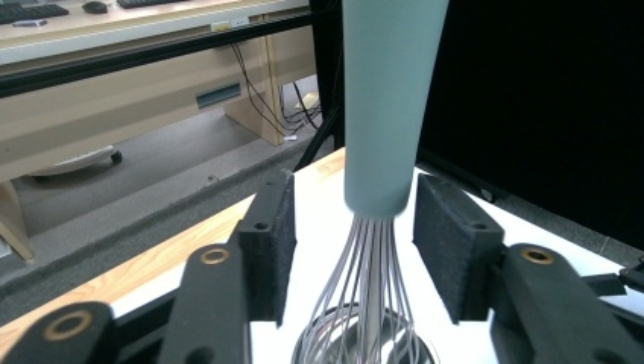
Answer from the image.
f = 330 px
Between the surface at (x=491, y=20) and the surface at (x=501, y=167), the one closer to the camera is the surface at (x=491, y=20).
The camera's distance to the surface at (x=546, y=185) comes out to 1.105m.
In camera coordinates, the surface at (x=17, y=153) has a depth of 1.087m.
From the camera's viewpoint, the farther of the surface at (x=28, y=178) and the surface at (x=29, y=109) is the surface at (x=28, y=178).
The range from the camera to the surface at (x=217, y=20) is 1.234m.
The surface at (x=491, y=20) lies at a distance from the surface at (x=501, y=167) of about 0.503m.
